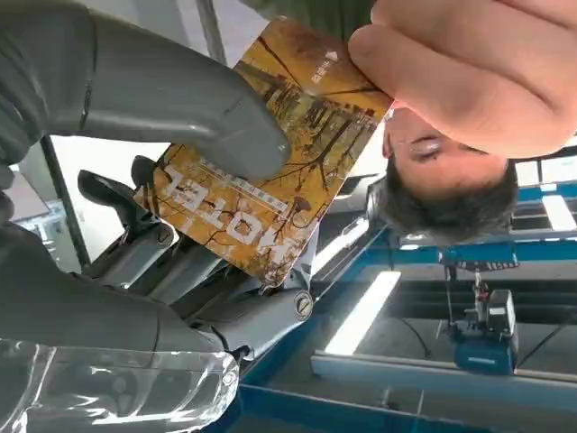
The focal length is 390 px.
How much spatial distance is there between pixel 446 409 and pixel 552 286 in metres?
1.328

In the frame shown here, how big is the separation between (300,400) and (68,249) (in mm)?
2369

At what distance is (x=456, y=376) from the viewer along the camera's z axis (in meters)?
2.051

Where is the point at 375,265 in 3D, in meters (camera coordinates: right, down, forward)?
(0.911, 0.519, 4.121)

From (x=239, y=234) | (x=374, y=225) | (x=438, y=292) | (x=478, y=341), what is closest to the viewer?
(x=239, y=234)

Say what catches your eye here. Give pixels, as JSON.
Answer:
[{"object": "yellow-brown printed hotel card", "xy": [275, 172]}]

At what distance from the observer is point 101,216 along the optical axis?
3.070 metres

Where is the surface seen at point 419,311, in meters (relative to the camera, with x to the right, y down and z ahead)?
(1.020, 0.743, 3.047)

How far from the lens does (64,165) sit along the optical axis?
10.118ft

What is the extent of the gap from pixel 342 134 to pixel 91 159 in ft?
11.179

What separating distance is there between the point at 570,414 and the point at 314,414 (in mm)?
1263

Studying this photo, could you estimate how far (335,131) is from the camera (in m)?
0.125

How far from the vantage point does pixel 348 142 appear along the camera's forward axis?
0.125 metres

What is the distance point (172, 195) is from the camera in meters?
0.120

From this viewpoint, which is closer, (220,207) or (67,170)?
(220,207)

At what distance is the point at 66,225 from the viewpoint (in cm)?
320.9

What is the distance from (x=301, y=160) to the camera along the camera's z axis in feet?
0.403

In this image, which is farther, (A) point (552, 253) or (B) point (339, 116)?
(A) point (552, 253)
